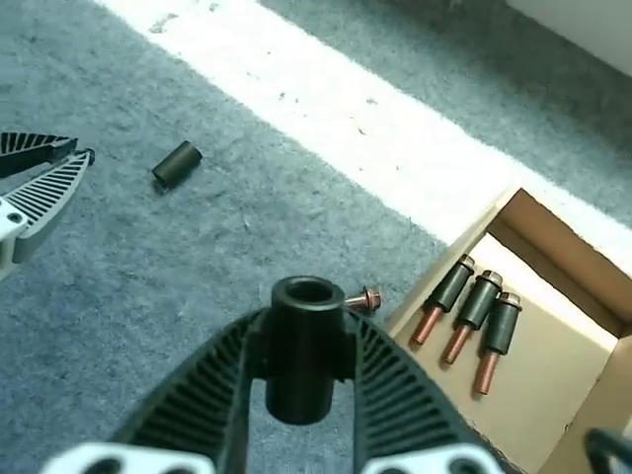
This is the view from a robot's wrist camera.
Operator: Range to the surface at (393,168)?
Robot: About 0.362 m.
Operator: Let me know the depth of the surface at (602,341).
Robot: About 0.341 m.
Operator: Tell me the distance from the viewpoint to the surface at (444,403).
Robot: About 0.089 m.
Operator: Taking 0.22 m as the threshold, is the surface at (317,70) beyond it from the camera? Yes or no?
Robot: Yes.
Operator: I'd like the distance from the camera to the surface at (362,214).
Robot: About 0.347 m.
